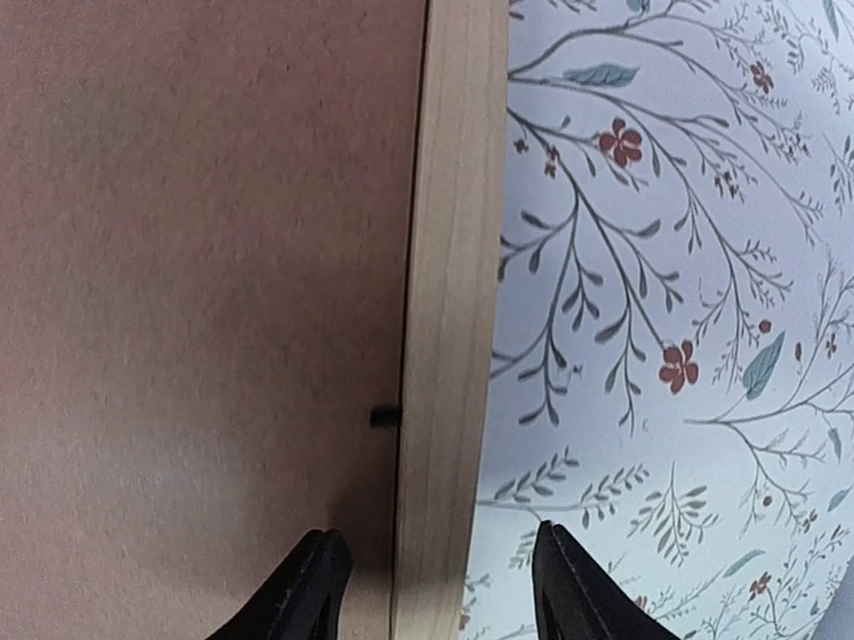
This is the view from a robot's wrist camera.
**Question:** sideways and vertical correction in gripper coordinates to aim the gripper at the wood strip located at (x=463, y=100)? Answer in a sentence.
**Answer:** The sideways and vertical offset from the gripper's axis to the wood strip located at (x=463, y=100) is 6 mm right and 91 mm up.

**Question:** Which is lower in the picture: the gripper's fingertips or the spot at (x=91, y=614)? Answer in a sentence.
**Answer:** The spot at (x=91, y=614) is lower in the picture.

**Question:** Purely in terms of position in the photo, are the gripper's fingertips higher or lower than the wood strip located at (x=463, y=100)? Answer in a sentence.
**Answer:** In the photo, the gripper's fingertips appear lower than the wood strip located at (x=463, y=100).

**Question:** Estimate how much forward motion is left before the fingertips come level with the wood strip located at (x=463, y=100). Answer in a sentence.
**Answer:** In the gripper's forward direction, the gap from the tips to the wood strip located at (x=463, y=100) measures 36 mm.

